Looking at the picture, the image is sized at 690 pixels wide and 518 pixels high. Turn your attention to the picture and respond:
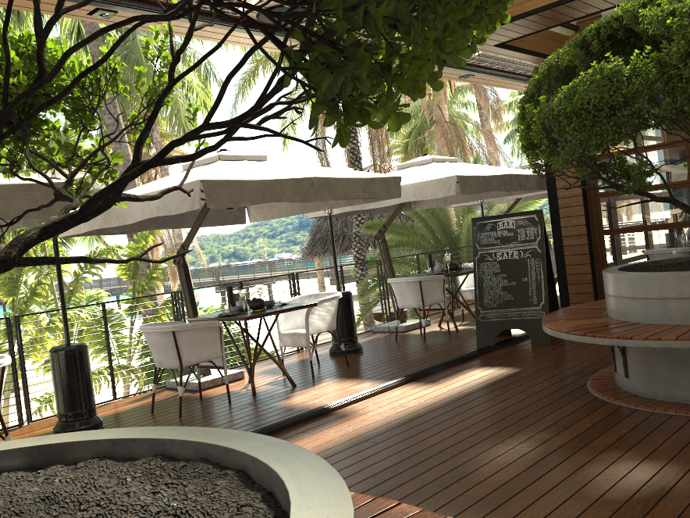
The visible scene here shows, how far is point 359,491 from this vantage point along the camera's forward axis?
11.8 ft

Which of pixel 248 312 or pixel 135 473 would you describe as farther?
pixel 248 312

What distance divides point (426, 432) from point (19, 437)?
137 inches

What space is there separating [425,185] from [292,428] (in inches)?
145

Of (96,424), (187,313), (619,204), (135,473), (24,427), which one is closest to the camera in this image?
(135,473)

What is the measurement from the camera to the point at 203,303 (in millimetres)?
60030

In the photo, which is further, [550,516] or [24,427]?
[24,427]

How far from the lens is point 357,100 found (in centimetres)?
68

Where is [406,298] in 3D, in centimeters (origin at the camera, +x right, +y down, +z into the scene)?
(75, 49, 847)

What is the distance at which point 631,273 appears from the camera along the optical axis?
15.6ft

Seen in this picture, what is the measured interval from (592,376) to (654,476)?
83.5 inches

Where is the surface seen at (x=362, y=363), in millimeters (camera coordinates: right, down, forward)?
(185, 1105, 7325)

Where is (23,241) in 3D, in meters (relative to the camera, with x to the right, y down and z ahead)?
(-0.66, -0.04, 1.40)

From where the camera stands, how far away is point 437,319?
407 inches

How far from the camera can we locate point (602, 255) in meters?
8.38

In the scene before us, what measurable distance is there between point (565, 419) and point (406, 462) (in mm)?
1168

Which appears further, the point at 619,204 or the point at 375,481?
the point at 619,204

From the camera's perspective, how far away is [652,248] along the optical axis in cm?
799

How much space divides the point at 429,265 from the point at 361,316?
22.3 feet

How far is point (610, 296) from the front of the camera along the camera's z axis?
5.00m

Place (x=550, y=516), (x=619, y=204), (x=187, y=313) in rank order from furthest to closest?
(x=619, y=204)
(x=187, y=313)
(x=550, y=516)

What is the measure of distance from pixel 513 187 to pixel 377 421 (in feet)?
14.3

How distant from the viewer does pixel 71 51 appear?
50.9 inches
